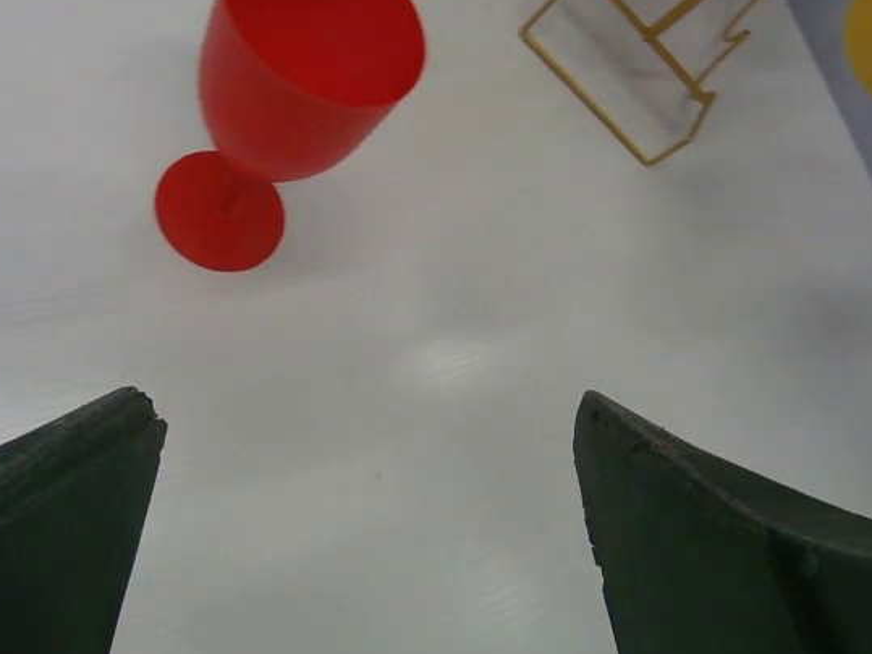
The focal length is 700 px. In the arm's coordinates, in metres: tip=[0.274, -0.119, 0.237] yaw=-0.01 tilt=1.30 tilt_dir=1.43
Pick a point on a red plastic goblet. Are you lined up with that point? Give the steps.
Red plastic goblet: at (311, 62)
Where the gripper would land if it went straight down: (174, 511)
Offset right in the picture ≈ 0.012 m
Offset up in the picture ≈ 0.172 m
Picture right, in the arm's axes = (cos(yaw), sin(yaw)) = (cos(-0.01), sin(-0.01)) = (1.000, -0.010)
Picture up, in the arm's axes = (-sin(yaw), cos(yaw)) = (0.010, 1.000)
Move = offset right · picture right + offset up · picture up = 0.012 · (1.000, -0.010) + 0.172 · (0.010, 1.000) = (0.014, 0.172) m
New position = tip + move = (0.274, -0.119) + (0.014, 0.172) = (0.288, 0.053) m
Distance to move = √(0.014² + 0.172²) = 0.173 m
Lined up (within 0.02 m)? 0.173 ≥ 0.02, so no
